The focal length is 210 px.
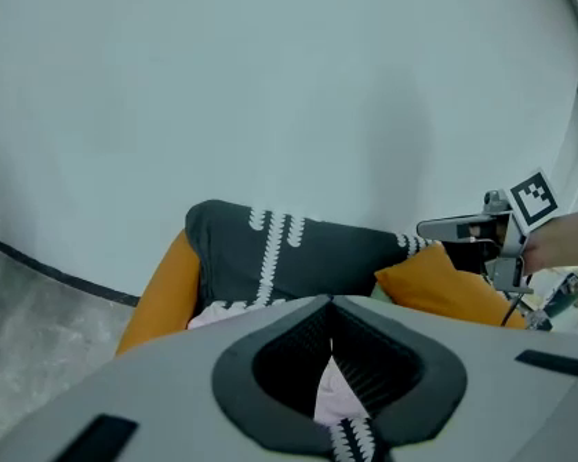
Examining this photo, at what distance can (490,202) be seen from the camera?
0.21 meters

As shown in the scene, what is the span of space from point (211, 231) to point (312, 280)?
0.37 m

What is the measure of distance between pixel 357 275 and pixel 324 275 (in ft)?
0.43

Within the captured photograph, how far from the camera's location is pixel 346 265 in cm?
73.9

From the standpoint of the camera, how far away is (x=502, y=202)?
19.1 centimetres

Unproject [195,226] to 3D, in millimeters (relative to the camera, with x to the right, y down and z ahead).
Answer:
(-284, -8, 625)

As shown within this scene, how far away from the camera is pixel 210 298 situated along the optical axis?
0.67m

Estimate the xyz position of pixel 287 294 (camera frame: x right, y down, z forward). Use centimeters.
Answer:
(-0.8, 22.3, 73.6)

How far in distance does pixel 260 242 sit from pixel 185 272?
235 millimetres

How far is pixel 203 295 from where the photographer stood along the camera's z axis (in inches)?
26.16

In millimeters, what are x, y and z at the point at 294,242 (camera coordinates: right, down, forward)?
(18, 37, 696)

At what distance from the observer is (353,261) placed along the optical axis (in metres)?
0.74

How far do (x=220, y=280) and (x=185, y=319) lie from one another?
0.17 meters

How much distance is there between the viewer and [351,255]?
737 mm

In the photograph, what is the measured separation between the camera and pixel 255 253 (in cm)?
67.2

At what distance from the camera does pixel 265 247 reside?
2.217ft

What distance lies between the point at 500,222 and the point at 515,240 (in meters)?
0.03
